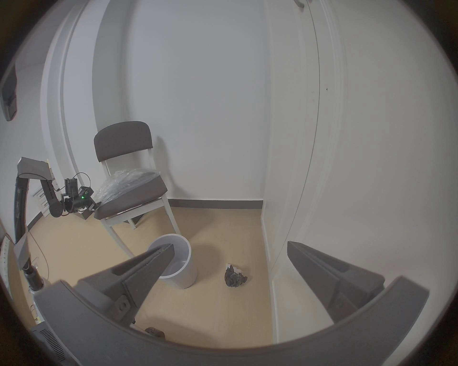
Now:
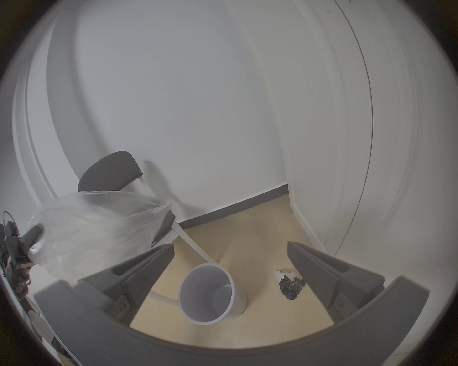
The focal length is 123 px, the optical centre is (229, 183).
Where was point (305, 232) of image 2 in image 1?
[264, 243]
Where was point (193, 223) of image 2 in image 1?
[179, 203]
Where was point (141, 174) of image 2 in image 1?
[151, 147]
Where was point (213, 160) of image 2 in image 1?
[213, 158]
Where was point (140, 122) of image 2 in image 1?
[167, 105]
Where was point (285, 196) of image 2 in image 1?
[259, 210]
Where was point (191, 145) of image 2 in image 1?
[200, 140]
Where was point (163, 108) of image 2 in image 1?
[189, 102]
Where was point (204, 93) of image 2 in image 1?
[226, 103]
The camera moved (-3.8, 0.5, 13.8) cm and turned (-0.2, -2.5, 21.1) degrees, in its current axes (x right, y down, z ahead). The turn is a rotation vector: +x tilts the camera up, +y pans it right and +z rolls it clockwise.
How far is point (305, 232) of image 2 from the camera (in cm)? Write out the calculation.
In image 1: (264, 243)
Lens distortion: too large to triangulate
Depth ≈ 60.1 cm
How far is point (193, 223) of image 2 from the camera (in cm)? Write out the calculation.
In image 1: (179, 203)
Lens distortion: small
Corrected for the turn = (179, 203) rotated by (0.2, 2.5, -21.1) degrees = (195, 218)
Shift in y = 218 - 223 = -5 px, too small to triangulate
Depth ≈ 97.3 cm
